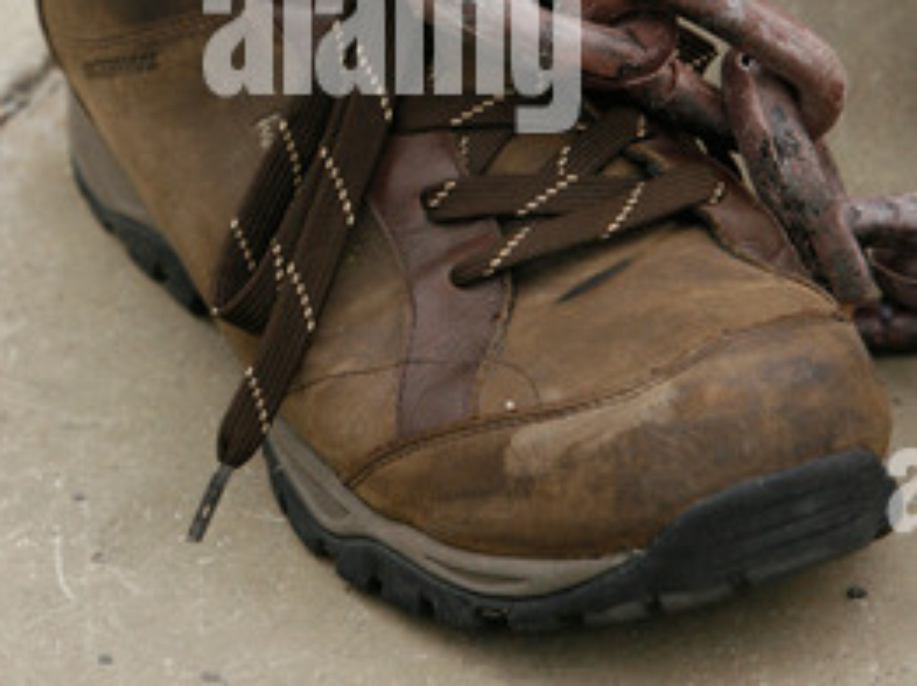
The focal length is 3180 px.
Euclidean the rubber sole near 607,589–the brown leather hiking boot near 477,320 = 0.084 meters
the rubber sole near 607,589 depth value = 0.821 meters
